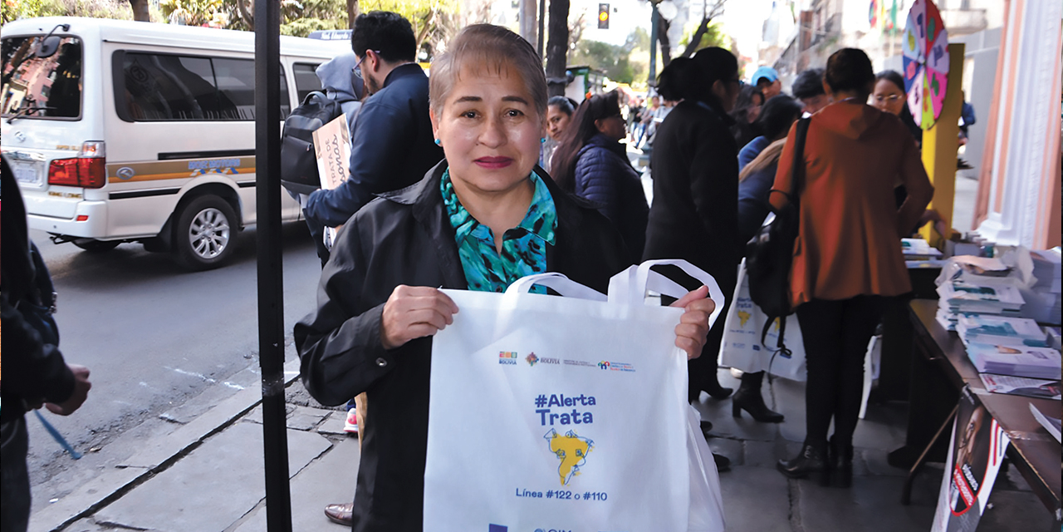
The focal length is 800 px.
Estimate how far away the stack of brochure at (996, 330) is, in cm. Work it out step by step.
Edges: (957, 331), (1045, 334)
Physical size ≈ 30.9 cm
Apparent size = √((1045 - 957)² + (334 - 331)²) = 88 px
Depth = focal length × physical size / apparent size = 800 × 30.9 / 88 = 280.9 cm
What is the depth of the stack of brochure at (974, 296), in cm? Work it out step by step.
Edges: (938, 301), (1024, 301)
Physical size ≈ 33.5 cm
Apparent size = 1024 - 938 = 86 px
Depth = focal length × physical size / apparent size = 800 × 33.5 / 86 = 311.6 cm
